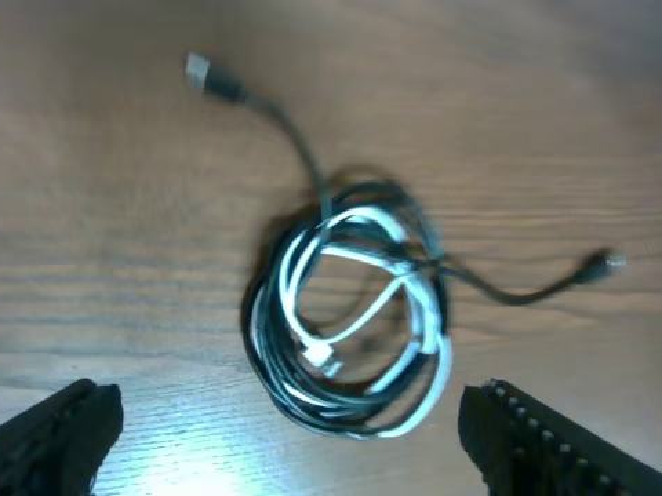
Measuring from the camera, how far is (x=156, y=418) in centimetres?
23.3

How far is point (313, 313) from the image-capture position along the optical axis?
26.8 centimetres

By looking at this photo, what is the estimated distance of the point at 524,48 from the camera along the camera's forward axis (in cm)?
32.9

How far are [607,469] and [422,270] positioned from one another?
0.22m

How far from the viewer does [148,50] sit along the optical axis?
8.93 inches

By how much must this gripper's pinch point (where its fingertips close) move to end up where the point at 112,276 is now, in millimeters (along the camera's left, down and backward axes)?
(104, -19, -128)

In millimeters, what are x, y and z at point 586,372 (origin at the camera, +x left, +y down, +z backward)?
(-197, 97, -362)

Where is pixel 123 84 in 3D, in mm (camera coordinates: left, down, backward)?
(107, -85, -223)

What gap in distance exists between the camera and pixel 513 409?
0.287 feet

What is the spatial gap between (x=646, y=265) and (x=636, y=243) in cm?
2.2

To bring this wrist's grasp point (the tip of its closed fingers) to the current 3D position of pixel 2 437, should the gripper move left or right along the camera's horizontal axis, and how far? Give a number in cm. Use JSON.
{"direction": "left", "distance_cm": 4.1}

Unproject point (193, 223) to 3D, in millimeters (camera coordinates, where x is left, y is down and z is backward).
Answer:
(75, -13, -239)

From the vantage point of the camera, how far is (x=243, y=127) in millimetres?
248

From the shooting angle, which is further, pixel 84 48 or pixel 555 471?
pixel 84 48

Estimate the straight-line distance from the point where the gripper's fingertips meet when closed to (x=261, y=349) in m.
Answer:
0.15

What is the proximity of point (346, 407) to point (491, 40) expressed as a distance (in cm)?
26.2

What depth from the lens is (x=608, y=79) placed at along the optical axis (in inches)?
14.29

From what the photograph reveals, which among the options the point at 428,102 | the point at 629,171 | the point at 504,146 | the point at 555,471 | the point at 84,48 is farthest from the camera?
the point at 629,171

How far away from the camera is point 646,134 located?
38.2 cm

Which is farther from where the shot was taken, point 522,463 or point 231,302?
point 231,302

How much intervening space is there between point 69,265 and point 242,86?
0.13m

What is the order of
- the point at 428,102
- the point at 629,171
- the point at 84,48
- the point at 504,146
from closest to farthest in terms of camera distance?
the point at 84,48, the point at 428,102, the point at 504,146, the point at 629,171

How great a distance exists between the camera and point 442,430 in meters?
0.31

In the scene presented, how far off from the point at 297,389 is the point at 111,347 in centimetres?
10.0

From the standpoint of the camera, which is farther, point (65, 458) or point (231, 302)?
point (231, 302)

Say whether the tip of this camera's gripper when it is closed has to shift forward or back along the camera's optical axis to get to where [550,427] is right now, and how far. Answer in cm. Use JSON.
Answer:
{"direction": "back", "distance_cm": 1.8}

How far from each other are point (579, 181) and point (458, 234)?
0.12 metres
